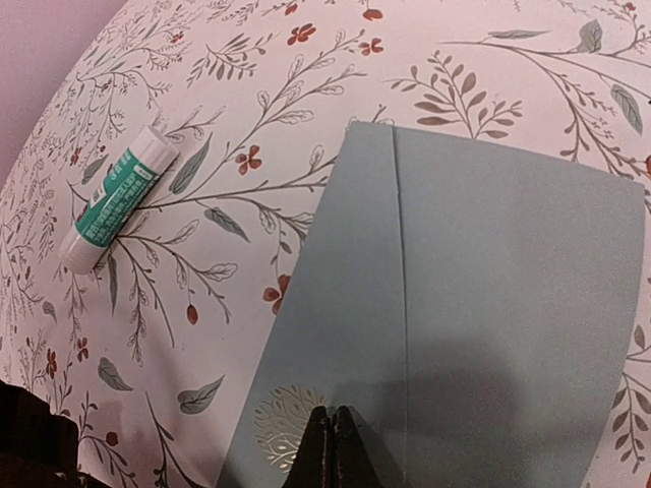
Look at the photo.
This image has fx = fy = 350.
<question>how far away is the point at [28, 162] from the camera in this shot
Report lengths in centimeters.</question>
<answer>Approx. 29.5 cm.</answer>
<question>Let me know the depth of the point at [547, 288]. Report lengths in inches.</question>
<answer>Approx. 3.4 in.</answer>
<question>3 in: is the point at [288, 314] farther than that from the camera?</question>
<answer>Yep.</answer>
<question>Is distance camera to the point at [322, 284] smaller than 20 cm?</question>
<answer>Yep.</answer>
